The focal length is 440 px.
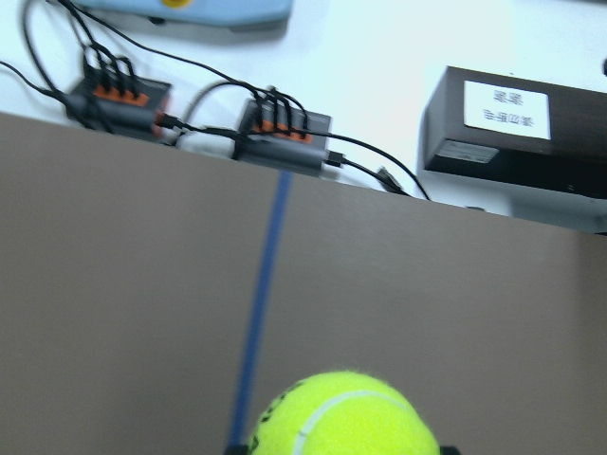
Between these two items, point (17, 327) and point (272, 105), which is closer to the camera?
point (17, 327)

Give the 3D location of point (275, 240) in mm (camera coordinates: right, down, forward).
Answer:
(-22, 11, 344)

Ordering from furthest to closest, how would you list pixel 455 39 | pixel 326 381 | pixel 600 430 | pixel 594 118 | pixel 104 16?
1. pixel 455 39
2. pixel 104 16
3. pixel 594 118
4. pixel 600 430
5. pixel 326 381

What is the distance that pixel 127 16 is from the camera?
1.627ft

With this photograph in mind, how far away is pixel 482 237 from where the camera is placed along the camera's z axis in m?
0.349

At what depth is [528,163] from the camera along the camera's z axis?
1.398ft

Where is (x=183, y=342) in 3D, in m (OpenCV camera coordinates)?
(-0.088, 0.085, 0.320)

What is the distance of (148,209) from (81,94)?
177 millimetres

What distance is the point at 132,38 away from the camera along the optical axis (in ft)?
1.621

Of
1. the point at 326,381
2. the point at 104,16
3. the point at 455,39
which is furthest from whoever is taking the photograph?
the point at 455,39

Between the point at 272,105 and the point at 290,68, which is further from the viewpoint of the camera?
the point at 290,68

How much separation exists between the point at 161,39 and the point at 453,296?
0.415 meters

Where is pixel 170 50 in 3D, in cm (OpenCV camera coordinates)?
(-14.9, -19.6, 48.9)

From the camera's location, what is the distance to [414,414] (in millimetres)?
139

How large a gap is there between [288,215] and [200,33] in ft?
0.925

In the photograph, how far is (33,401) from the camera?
30.6cm

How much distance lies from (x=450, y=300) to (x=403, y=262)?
1.77 inches

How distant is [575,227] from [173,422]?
41.6cm

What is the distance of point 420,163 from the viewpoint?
463 mm

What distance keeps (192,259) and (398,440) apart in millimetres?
245

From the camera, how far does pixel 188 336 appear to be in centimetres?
32.1

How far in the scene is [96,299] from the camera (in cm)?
32.7

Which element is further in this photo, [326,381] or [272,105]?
[272,105]
